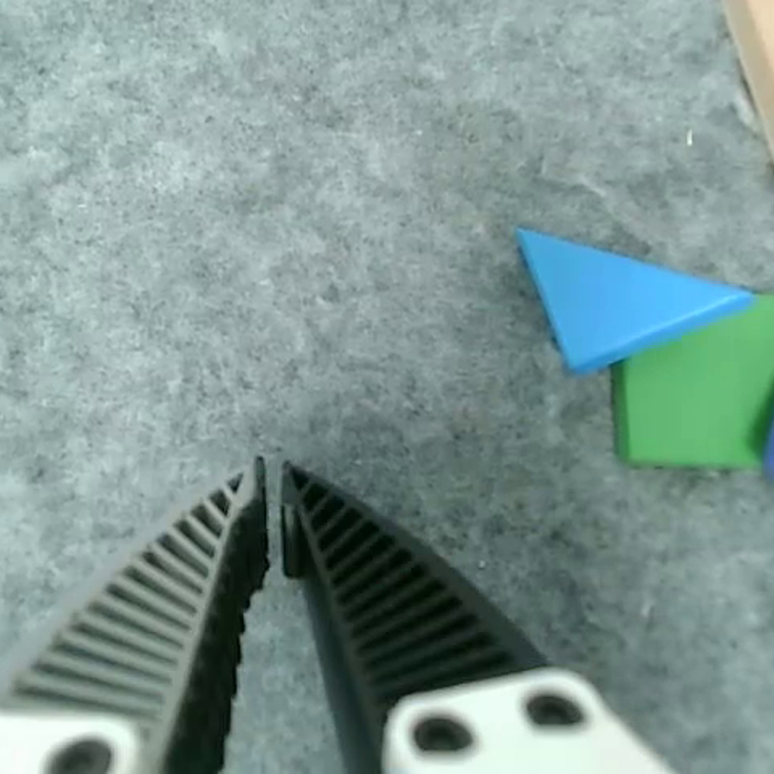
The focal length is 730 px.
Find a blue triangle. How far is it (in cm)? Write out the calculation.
Pixel: (621, 299)
Opposite edges: (608, 363), (636, 260)
Span in pixels = √((636 - 608)² + (363 - 260)²) = 107 px
Actual span ≈ 2.0 cm
Depth = focal length · actual span / span in pixels = 730 · 2.0 / 107 = 13.6 cm
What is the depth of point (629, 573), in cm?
13.9
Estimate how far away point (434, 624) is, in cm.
8.9
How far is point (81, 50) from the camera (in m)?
0.163
